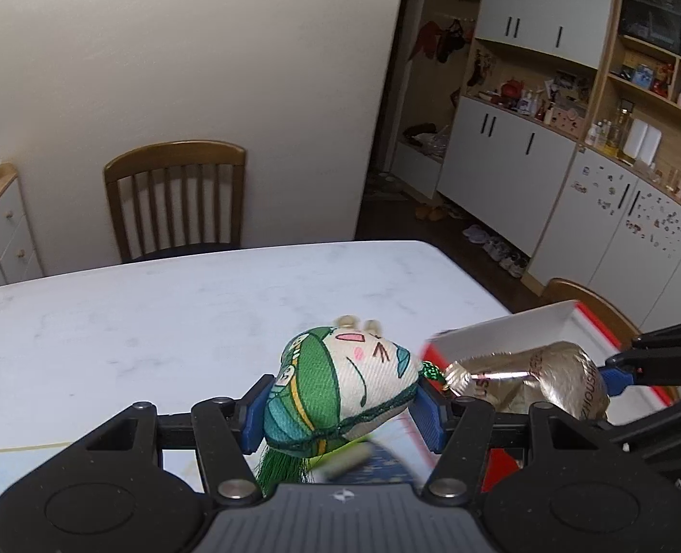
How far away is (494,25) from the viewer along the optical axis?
184.7 centimetres

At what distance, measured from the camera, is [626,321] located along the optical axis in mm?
554

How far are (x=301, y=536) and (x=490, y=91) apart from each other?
2.917m

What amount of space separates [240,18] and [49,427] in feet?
3.700

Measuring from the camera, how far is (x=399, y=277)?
0.596 meters

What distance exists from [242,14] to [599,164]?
182.8 centimetres

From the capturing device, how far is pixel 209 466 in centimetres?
6.4

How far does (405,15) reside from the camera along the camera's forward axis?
2471 millimetres

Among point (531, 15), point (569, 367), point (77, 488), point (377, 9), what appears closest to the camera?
point (77, 488)

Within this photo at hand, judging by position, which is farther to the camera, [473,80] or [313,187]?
[473,80]

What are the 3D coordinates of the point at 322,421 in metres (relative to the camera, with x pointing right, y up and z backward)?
(-0.006, -0.048, -0.113)

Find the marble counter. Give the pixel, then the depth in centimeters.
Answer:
(154, 313), 43.9 centimeters

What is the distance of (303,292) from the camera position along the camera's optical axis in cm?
52.3

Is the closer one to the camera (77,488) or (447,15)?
(77,488)

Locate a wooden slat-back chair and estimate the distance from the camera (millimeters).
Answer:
(176, 199), 1085 millimeters

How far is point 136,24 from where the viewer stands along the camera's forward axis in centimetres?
73.0

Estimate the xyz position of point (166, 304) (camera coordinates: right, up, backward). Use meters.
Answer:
(-0.240, -0.036, -0.456)

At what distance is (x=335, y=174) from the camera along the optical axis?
1.370 meters

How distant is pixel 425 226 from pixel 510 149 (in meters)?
0.866
